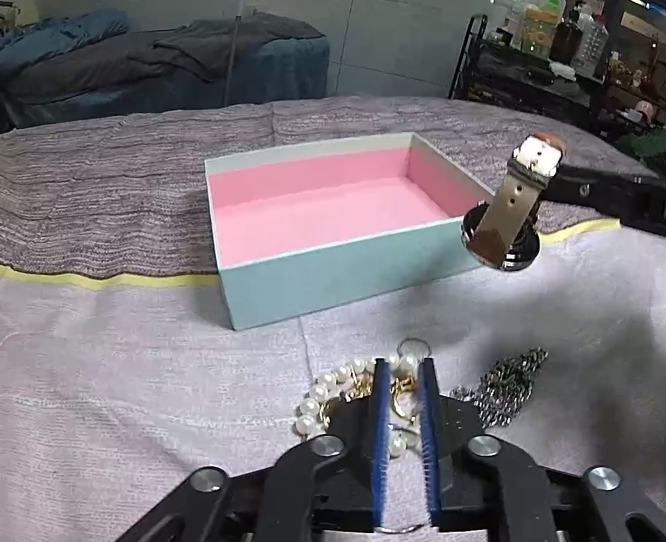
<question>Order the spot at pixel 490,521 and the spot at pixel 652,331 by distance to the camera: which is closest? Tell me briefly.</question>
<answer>Closer: the spot at pixel 490,521</answer>
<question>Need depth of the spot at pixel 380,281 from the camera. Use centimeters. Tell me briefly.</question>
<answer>Around 24.7 cm.</answer>
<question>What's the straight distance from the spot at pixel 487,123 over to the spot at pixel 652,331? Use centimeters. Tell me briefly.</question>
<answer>Estimated: 40.8 cm.</answer>
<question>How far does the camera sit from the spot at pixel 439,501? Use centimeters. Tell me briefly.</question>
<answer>About 6.6 cm.</answer>
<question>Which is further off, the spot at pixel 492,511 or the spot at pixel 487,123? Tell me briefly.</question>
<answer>The spot at pixel 487,123 is farther.</answer>
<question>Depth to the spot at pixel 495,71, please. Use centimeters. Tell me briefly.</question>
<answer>78.4 cm, roughly.</answer>
